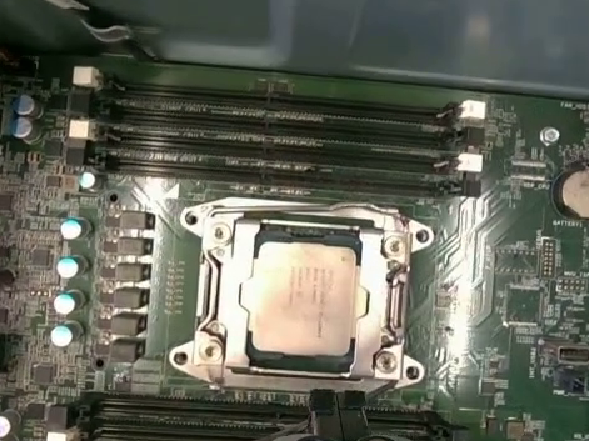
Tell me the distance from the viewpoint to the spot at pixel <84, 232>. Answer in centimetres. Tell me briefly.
Close to 19.6 centimeters.
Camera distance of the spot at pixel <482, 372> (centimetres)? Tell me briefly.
The camera is 20.3 centimeters from the spot at pixel <482, 372>.
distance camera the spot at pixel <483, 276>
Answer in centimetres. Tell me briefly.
Estimated at 20.4 centimeters.
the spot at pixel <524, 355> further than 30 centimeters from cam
no
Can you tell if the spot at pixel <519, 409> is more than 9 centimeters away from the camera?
yes
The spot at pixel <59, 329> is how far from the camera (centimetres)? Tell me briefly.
I'd estimate 18.9 centimeters.
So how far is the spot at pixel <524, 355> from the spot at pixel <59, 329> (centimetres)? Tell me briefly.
Just about 18.7 centimeters.
